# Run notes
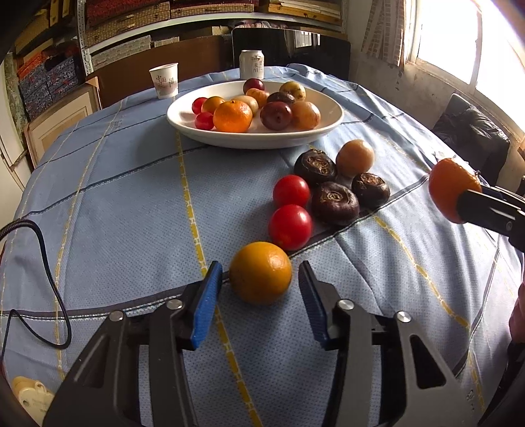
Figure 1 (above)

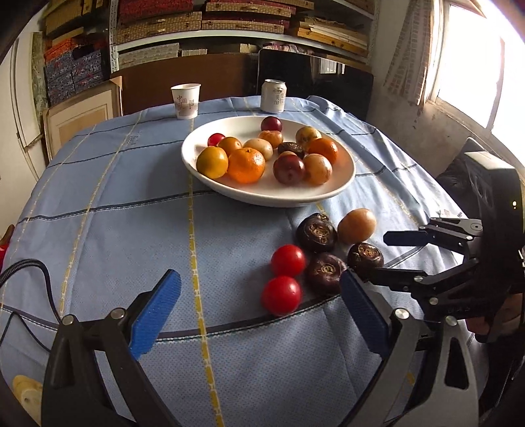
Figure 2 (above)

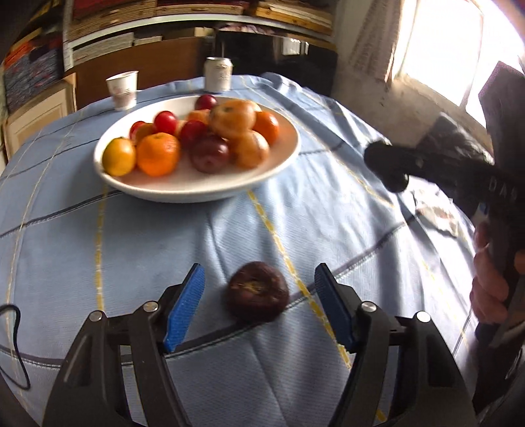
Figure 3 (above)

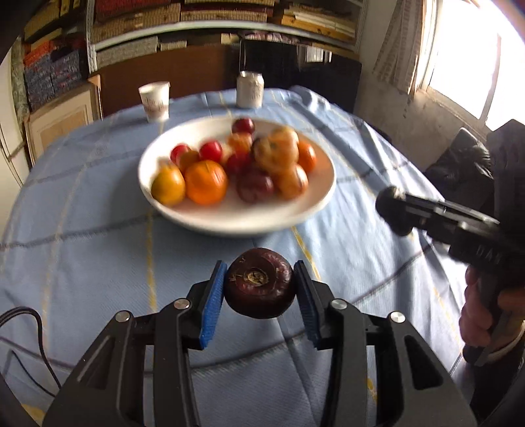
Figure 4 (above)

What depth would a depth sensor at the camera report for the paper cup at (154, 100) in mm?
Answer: 339 mm
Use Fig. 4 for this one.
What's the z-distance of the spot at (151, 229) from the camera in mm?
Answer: 199 mm
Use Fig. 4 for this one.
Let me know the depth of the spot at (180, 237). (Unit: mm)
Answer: 198 mm
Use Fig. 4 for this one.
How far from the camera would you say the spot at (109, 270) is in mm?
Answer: 160 mm
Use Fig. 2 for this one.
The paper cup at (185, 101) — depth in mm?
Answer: 393 mm
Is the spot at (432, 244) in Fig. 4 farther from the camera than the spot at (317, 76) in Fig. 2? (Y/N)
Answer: N
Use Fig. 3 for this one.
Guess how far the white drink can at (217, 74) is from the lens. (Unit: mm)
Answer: 374 mm
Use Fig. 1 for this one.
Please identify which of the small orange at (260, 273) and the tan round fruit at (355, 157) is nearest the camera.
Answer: The small orange
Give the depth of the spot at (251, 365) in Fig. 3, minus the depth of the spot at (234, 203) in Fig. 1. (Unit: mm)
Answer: -72 mm
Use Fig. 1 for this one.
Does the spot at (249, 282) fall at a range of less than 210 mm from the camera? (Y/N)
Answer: Y
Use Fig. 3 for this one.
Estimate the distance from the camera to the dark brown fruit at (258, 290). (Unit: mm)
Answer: 122 mm
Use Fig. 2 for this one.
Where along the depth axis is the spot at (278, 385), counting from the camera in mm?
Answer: 109 mm
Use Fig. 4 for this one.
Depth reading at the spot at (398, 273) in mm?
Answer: 192 mm
